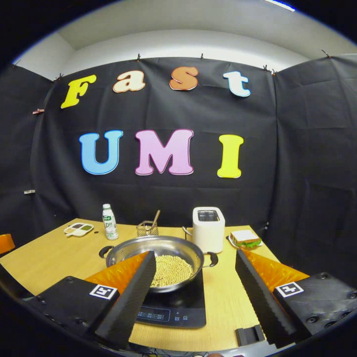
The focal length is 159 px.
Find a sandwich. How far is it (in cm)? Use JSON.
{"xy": [245, 238], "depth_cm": 62.5}
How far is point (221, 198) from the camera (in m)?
1.05
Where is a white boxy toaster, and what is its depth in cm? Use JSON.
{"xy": [207, 229], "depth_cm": 57.8}
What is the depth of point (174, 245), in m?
0.51
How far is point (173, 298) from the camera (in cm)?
32.5
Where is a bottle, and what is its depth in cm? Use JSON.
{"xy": [108, 221], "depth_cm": 67.4}
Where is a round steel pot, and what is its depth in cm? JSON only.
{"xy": [175, 248], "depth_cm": 50.7}
